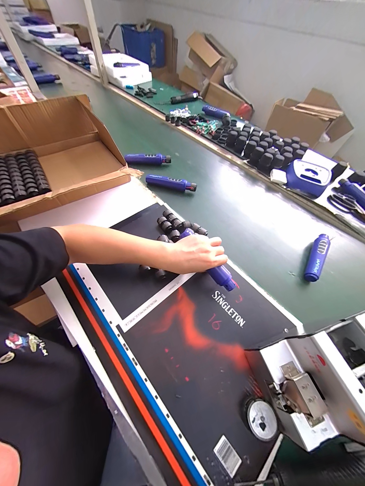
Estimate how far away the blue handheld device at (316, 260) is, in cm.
48.7
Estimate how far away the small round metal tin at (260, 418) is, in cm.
28.6
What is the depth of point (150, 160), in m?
0.695
